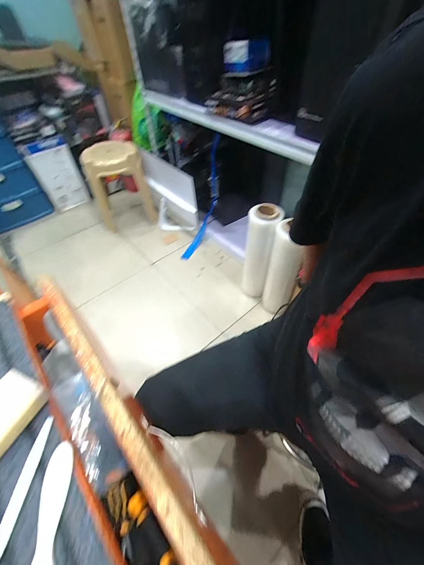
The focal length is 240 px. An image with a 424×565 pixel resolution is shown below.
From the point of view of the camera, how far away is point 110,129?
68.22 inches

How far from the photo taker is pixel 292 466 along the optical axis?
0.810 m

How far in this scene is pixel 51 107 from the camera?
61.67 inches

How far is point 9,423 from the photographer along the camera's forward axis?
21.4 centimetres

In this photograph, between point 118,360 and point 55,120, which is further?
point 55,120

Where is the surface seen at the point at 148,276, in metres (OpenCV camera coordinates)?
(-0.365, -0.033, 1.390)

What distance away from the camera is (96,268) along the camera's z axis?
1414 mm

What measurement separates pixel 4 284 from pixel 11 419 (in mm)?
1380

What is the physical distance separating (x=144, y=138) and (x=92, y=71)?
57.2 cm

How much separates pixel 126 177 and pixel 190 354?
152.4 cm

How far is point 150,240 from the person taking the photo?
154.8 centimetres

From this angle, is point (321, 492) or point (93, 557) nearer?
point (93, 557)

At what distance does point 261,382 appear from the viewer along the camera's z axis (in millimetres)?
474

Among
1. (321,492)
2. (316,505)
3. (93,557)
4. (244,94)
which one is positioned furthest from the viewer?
(244,94)

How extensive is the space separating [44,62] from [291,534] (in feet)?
7.948

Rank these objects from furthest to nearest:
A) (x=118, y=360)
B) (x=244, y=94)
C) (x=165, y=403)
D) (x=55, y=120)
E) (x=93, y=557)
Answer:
1. (x=55, y=120)
2. (x=118, y=360)
3. (x=244, y=94)
4. (x=165, y=403)
5. (x=93, y=557)

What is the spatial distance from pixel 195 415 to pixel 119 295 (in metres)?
0.970

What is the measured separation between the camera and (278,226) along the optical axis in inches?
35.58

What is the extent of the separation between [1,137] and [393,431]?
2.139 m

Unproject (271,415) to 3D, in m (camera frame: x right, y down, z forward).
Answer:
(0.111, 0.251, 0.457)

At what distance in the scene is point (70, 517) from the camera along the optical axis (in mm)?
190

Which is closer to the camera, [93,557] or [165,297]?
[93,557]

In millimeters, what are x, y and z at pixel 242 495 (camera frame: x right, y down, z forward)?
(97, 684, 782)
